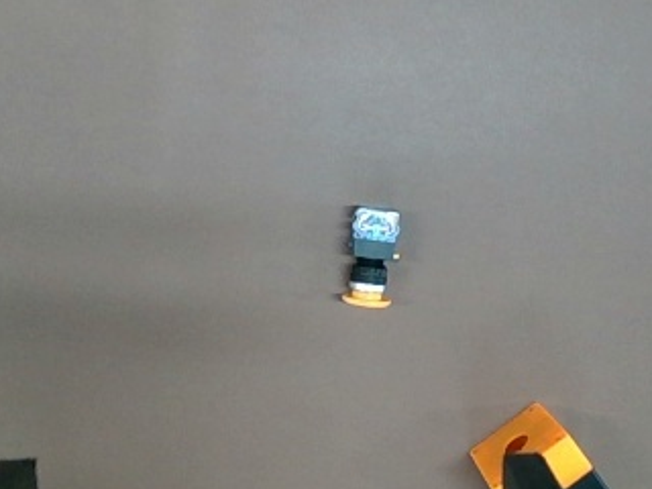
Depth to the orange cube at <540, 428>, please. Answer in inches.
24.9 in
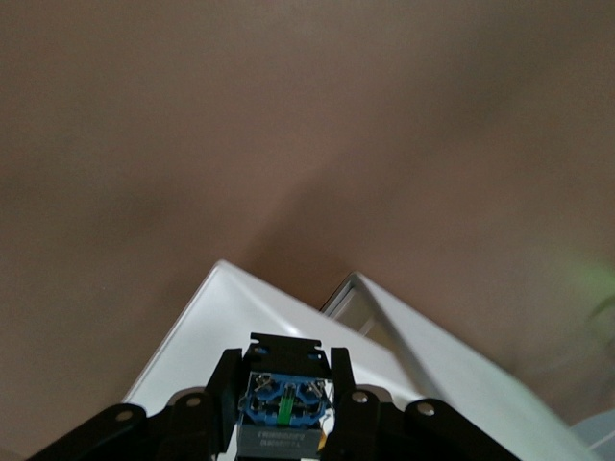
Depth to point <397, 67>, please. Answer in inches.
15.0 in
